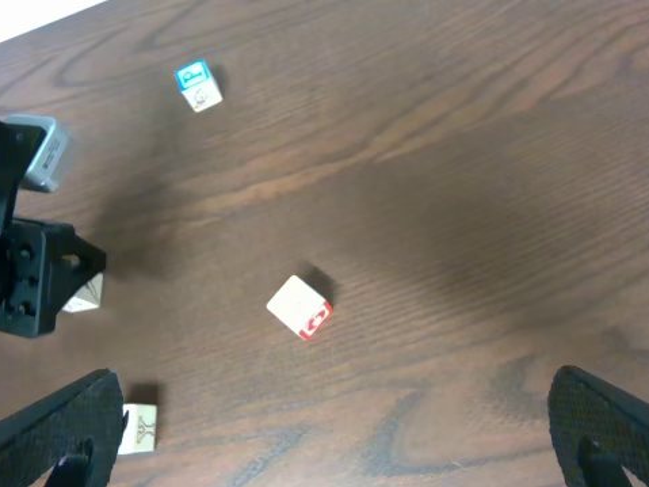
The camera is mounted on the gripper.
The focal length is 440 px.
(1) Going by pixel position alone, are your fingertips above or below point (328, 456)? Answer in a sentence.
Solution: The fingertips appear above point (328, 456) in the picture.
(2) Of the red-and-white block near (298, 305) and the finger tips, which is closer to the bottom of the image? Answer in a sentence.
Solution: The finger tips are nearer the bottom of the image than the red-and-white block near (298, 305).
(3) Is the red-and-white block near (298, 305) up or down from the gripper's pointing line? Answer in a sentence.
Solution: Move down.
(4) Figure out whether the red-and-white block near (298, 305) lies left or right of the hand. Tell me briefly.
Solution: Easy: left.
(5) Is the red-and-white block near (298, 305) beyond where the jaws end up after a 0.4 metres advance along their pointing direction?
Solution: nope
